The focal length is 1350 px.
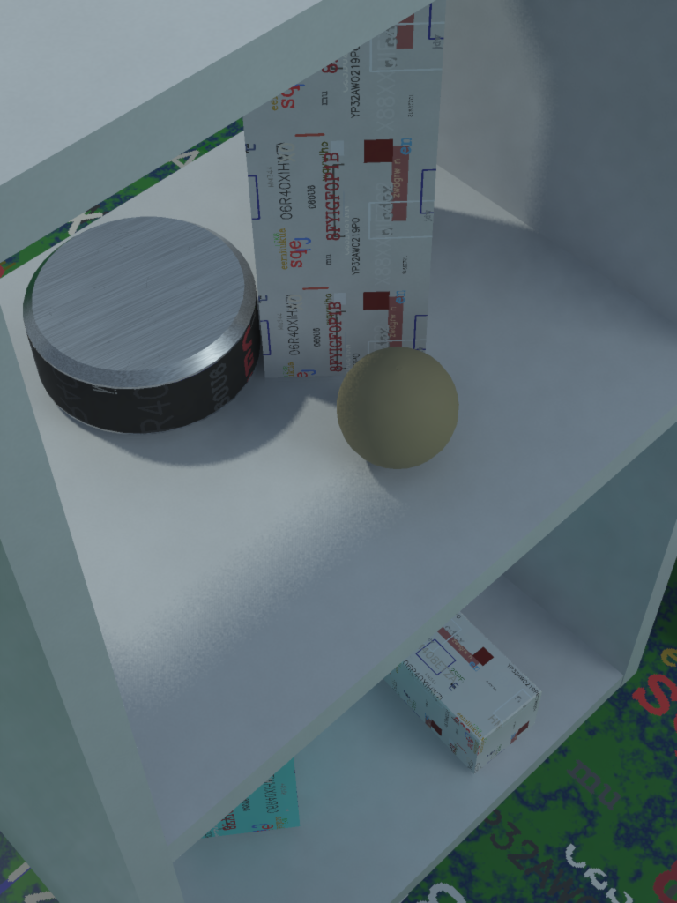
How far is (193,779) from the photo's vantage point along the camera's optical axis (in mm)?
415

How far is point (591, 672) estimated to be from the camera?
2.359ft

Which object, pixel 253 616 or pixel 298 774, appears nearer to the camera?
pixel 253 616

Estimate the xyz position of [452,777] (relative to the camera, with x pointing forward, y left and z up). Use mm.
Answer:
(685, -58, -165)

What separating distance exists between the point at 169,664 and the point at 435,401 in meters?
0.124

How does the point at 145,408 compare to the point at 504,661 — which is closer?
the point at 145,408

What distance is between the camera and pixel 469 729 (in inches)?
25.92

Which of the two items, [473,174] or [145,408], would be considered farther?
[473,174]

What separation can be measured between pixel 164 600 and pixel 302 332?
0.360 ft

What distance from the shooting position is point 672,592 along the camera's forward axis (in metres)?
0.764

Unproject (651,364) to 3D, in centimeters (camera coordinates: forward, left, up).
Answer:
(51.2, -11.9, 3.3)

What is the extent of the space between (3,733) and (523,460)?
201mm

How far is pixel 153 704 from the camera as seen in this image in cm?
43.0

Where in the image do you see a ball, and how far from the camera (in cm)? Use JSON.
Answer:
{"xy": [398, 407], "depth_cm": 45.2}

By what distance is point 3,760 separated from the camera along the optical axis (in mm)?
474

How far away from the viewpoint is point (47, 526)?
260 millimetres

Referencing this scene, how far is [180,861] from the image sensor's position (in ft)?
2.166

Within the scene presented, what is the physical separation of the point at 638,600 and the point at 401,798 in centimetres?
15.4
